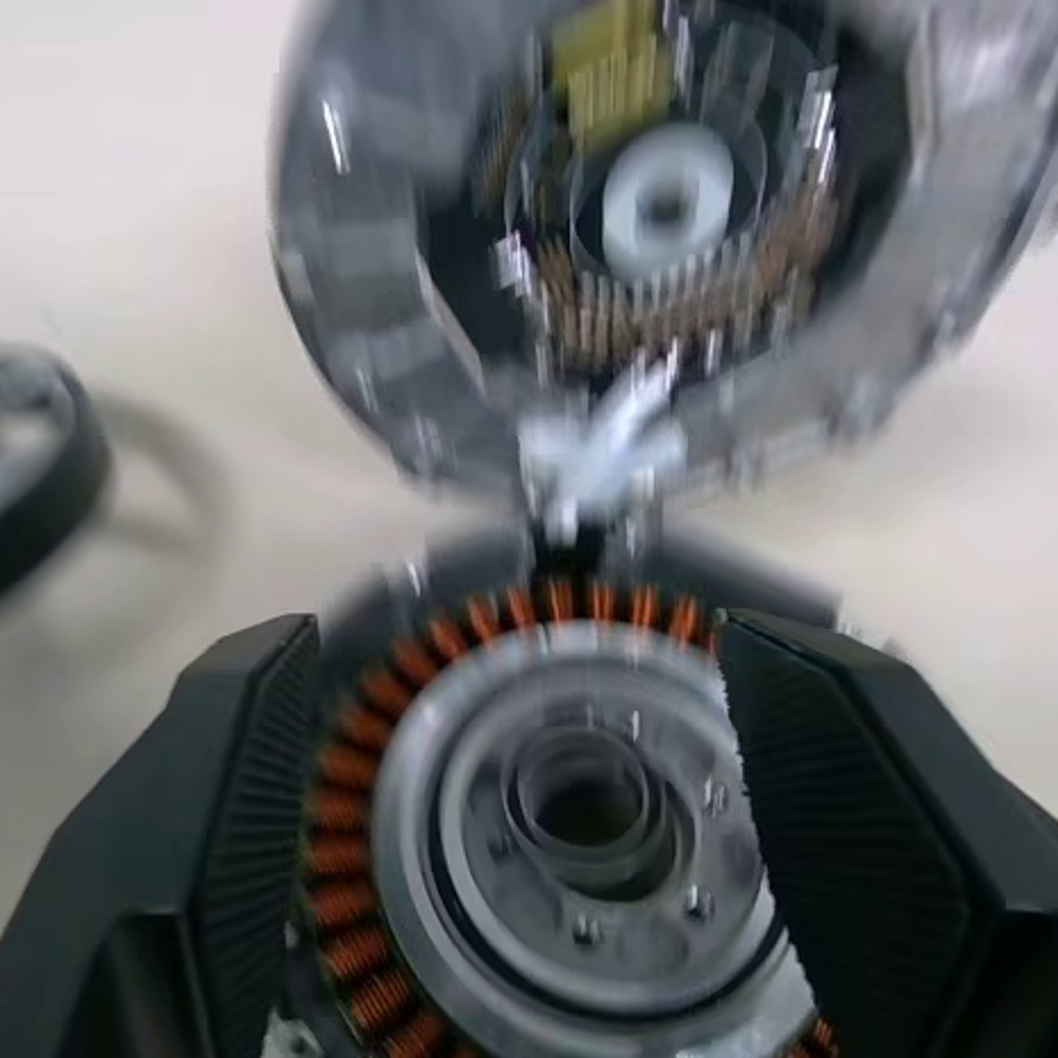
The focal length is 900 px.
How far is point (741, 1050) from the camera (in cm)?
9.9
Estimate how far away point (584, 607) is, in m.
0.129
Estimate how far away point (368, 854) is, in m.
0.110
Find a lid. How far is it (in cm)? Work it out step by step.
Pixel: (614, 255)
Opposite edges: (278, 265), (1009, 265)
Size in the image = 1009 - 278 = 731 px
Physical size ≈ 9.1 cm
Distance = focal length · physical size / size in the image = 900 · 9.1 / 731 = 11.2 cm
